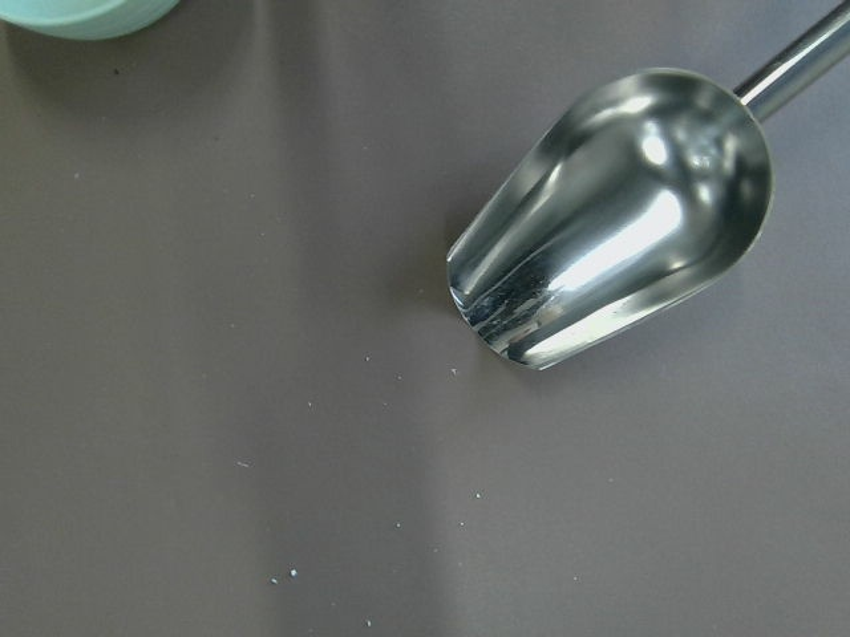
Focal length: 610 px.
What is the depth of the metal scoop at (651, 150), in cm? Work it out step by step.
Physical span ≈ 9.6 cm
Edges: (616, 81), (715, 277)
Apparent span = √((715 - 616)² + (277 - 81)²) = 220 px
Distance = focal length · physical span / apparent span = 610 · 9.6 / 220 = 26.6 cm
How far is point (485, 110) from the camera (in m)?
0.304
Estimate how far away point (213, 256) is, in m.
0.316
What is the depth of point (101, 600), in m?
0.322
